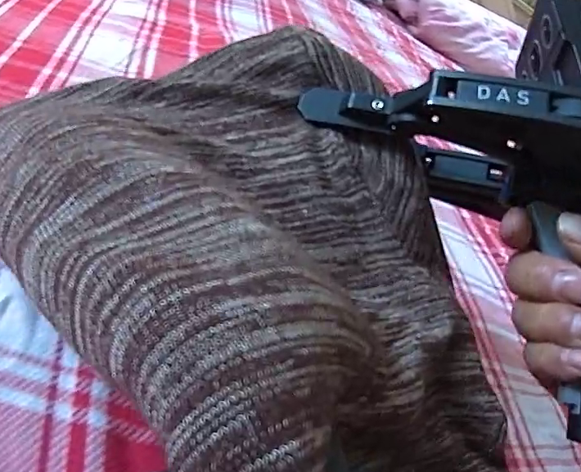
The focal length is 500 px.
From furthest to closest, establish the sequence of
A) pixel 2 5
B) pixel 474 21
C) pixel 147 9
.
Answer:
pixel 474 21 > pixel 147 9 > pixel 2 5

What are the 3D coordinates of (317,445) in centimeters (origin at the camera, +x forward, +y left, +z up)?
(9.3, -0.6, -4.1)

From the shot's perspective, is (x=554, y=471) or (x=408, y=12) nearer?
(x=554, y=471)

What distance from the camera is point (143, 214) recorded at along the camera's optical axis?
0.391 ft

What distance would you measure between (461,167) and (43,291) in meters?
0.176

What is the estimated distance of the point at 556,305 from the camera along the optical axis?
17.1cm

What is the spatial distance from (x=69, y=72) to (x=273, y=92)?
23.0 cm

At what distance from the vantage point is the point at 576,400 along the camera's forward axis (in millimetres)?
165

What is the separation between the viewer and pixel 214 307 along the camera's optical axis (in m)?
0.102

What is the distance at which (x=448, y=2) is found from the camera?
53.88 inches

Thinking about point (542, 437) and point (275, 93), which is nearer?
point (275, 93)

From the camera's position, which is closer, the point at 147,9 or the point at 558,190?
the point at 558,190

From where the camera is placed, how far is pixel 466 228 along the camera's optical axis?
17.25 inches

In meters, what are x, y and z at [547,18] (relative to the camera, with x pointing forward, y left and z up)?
(0.185, -0.112, 0.099)

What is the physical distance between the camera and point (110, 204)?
12.0 cm

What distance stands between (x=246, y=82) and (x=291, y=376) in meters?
0.148

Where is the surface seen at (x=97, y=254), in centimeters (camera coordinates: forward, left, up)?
(11.1, 4.5, -0.4)

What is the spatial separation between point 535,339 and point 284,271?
116mm

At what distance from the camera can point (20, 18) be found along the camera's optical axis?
0.403 m

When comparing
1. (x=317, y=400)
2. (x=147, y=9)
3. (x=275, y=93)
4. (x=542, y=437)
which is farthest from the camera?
(x=147, y=9)

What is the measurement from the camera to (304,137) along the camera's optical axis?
206 mm

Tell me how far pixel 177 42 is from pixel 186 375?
18.32 inches

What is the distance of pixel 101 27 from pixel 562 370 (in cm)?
48.5
